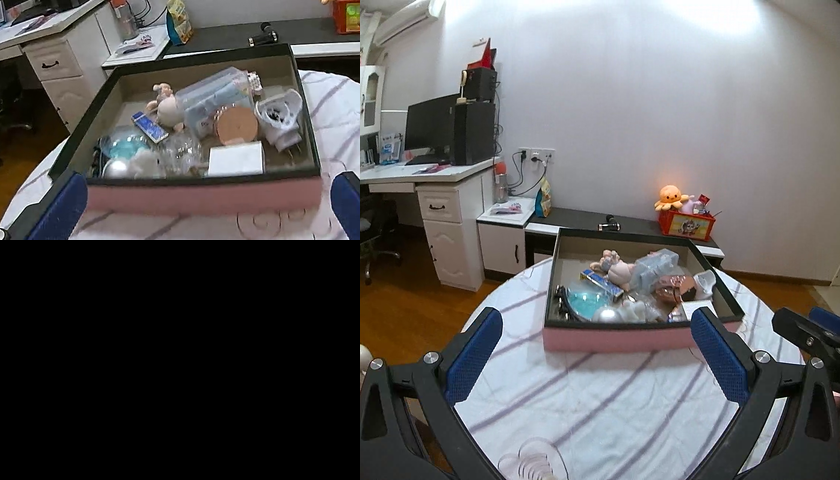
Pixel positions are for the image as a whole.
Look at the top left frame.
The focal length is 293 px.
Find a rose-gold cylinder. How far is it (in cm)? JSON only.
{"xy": [236, 127], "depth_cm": 29.3}
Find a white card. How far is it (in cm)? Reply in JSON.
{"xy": [236, 160], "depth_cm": 25.6}
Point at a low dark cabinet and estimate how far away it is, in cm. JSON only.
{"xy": [355, 41], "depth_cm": 108.9}
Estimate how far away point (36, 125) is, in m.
1.86
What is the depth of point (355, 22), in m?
1.12
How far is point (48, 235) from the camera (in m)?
0.07
